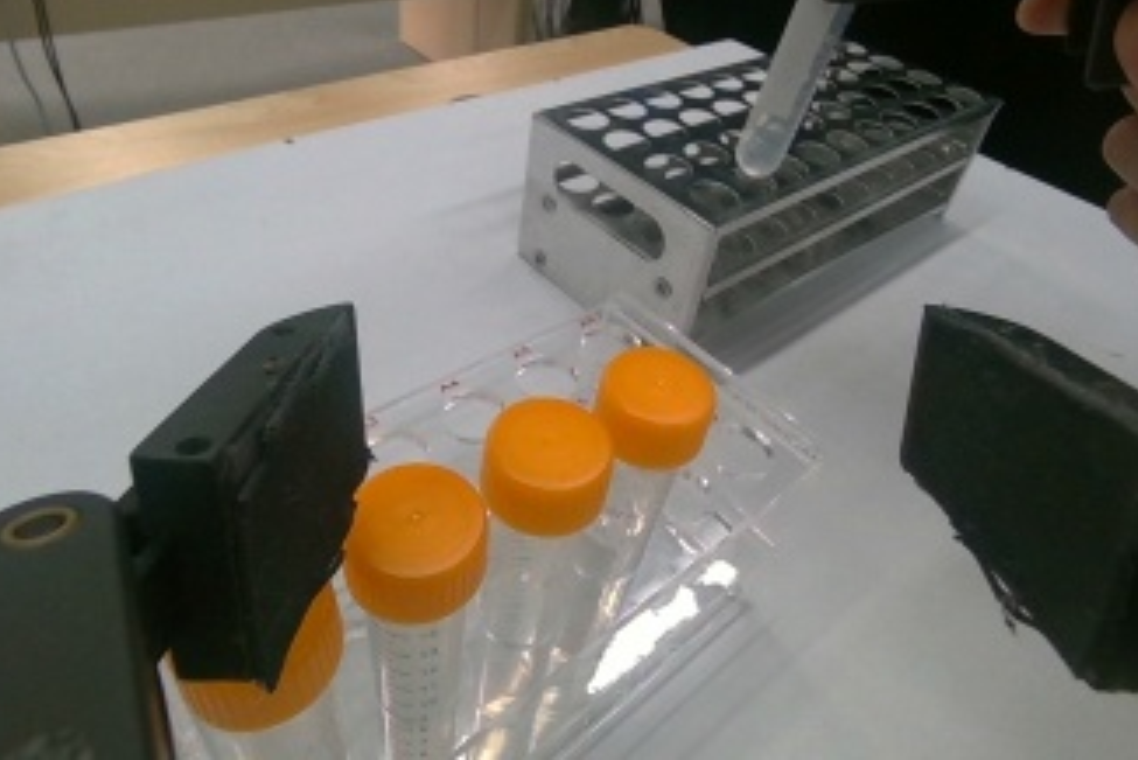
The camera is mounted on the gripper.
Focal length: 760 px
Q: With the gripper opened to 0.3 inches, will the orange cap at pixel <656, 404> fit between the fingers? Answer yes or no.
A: no
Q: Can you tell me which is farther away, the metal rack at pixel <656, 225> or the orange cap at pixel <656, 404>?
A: the metal rack
